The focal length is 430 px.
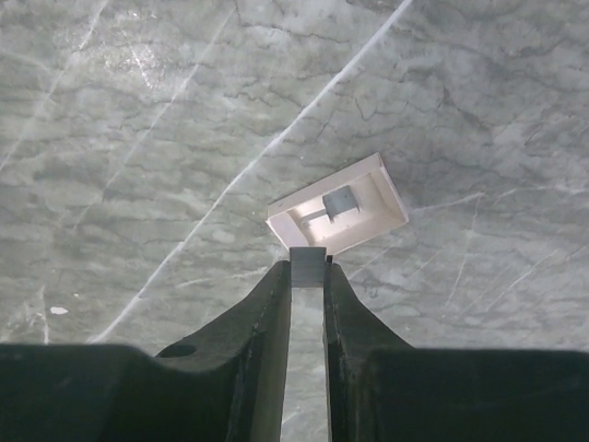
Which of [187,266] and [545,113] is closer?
[545,113]

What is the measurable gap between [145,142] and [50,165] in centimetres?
4.1

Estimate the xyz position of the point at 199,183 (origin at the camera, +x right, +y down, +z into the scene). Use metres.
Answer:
(-0.040, -0.016, 0.184)

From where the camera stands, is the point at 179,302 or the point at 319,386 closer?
the point at 179,302

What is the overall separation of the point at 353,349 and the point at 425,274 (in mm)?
149

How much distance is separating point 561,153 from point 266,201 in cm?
12.9

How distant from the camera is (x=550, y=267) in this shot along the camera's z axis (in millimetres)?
210

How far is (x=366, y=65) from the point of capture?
15.7 centimetres

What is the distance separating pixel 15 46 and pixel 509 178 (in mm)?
199

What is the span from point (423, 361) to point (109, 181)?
177 mm

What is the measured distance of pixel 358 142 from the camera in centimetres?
17.4

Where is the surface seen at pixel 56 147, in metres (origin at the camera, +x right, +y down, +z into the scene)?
(-0.095, -0.029, 0.176)

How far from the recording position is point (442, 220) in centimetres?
19.5

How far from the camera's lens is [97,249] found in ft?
0.668

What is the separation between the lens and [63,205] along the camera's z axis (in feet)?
0.625

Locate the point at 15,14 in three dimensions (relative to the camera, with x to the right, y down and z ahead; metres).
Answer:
(-0.094, -0.070, 0.149)

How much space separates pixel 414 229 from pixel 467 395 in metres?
0.173

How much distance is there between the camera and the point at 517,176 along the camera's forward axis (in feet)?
0.597

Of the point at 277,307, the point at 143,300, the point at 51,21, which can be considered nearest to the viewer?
the point at 277,307

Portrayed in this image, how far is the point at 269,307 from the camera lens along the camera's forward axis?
4.00 inches

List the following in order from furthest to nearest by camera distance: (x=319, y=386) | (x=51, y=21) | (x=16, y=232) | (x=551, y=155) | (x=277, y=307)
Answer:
1. (x=319, y=386)
2. (x=16, y=232)
3. (x=551, y=155)
4. (x=51, y=21)
5. (x=277, y=307)

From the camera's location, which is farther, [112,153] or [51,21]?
[112,153]

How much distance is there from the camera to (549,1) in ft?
0.473
